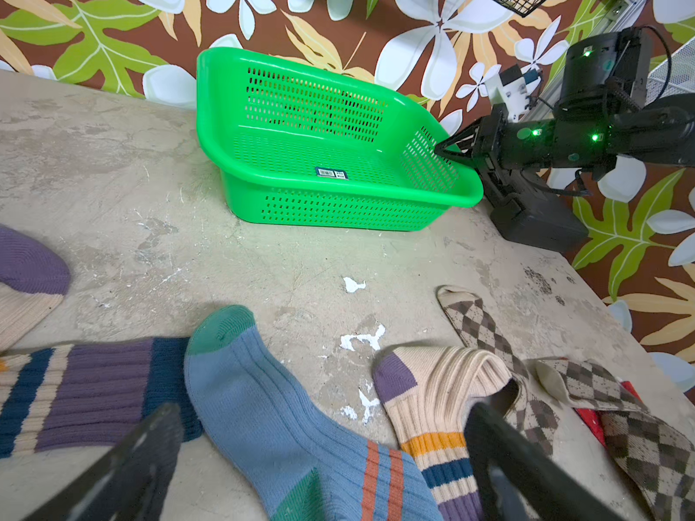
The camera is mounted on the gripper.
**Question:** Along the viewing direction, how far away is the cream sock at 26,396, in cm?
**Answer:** 17.4

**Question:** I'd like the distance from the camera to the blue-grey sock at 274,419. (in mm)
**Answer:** 222

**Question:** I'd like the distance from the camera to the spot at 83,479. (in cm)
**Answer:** 6.1

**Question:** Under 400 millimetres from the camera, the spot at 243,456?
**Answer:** Yes

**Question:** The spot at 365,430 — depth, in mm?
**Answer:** 261

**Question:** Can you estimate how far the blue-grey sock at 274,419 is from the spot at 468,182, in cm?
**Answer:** 37.8

